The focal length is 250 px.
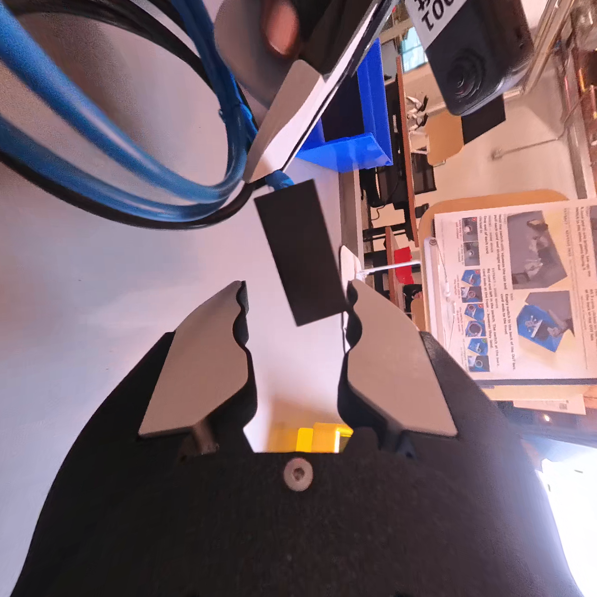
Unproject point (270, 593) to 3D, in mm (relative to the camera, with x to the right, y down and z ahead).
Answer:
(-4, 43, 37)

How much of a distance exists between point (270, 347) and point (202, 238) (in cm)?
12.1

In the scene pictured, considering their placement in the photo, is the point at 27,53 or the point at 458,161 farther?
the point at 458,161

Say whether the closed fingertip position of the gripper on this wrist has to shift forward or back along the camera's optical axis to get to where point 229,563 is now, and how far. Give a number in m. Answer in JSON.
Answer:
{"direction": "back", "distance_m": 0.105}

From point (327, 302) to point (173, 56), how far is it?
0.20 metres

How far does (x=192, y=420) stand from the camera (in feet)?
0.21

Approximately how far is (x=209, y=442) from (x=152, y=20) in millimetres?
190

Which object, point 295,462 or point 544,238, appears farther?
point 544,238

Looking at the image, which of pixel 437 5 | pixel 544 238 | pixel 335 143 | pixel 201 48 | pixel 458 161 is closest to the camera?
pixel 201 48

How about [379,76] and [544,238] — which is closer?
[544,238]

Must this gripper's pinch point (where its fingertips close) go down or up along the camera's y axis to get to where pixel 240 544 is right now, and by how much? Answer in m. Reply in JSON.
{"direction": "down", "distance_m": 0.049}

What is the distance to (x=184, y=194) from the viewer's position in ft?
0.26

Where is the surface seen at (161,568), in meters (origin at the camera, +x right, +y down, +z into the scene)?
(-0.021, 0.042, 0.039)

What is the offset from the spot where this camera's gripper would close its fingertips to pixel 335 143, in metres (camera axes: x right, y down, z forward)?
(0.044, -0.174, 0.150)

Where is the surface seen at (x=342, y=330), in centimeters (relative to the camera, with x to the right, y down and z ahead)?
(8.1, 6.0, 46.1)

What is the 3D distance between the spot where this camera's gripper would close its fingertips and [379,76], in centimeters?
52.2

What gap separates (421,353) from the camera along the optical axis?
3.24 inches

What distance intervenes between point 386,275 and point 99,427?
188.8cm

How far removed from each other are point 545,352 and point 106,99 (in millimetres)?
593

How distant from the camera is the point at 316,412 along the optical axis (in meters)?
0.33

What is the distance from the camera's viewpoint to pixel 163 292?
151 mm

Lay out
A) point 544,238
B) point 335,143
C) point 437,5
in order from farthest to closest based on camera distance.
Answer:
point 544,238
point 335,143
point 437,5

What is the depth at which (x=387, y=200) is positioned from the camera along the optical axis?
8.430 feet

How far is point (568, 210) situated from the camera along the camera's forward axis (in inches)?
15.85

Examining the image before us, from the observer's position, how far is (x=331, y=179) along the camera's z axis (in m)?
0.47

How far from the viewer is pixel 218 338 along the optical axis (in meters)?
0.09

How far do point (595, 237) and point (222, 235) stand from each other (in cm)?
56.7
